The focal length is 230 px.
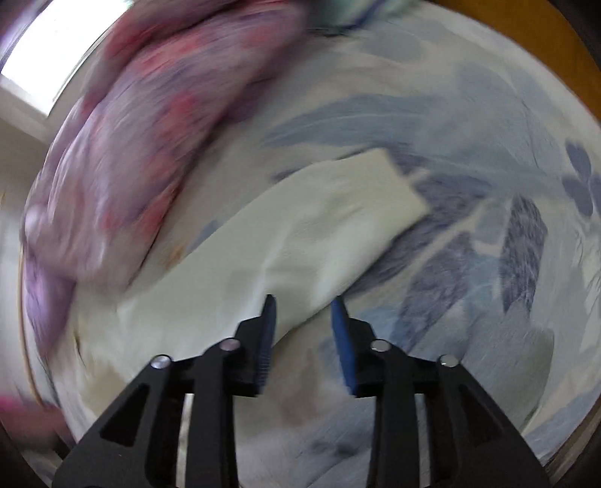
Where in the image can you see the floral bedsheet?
[469,169]

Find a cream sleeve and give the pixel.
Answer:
(322, 225)

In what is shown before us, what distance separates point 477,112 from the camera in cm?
25.8

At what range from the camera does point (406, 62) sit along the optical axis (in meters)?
0.321

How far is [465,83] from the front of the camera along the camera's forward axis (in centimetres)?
27.5
